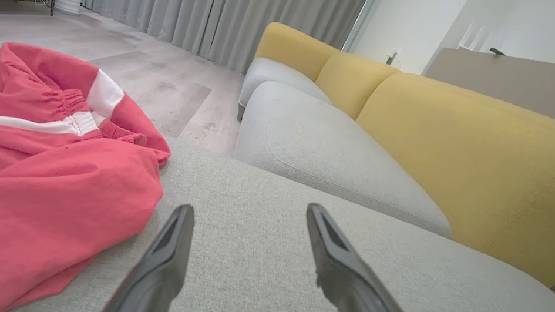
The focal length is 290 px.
Prompt: What depth would a depth sensor at the camera report for the surface at x=519, y=44? In m, please. Digits only.
Response: 1.65

Prompt: Estimate the camera's range to the surface at x=56, y=24. In m, please. Digits only.
Response: 2.12

Prompt: how far away is the surface at x=403, y=200 from the camera in this shot
In m, please. Digits only.
Response: 0.74

Prompt: Given 0.4 m, is the surface at x=25, y=193 nearer the camera than that? (yes/no)
Response: Yes

Prompt: What is the direct line distance between the surface at x=519, y=44 and the surface at x=177, y=44? In m, please. Digits only.
Response: 3.11

Prompt: Compute the depth of the surface at x=501, y=42 in camera coordinates. In m, please. Digits only.
Response: 1.78

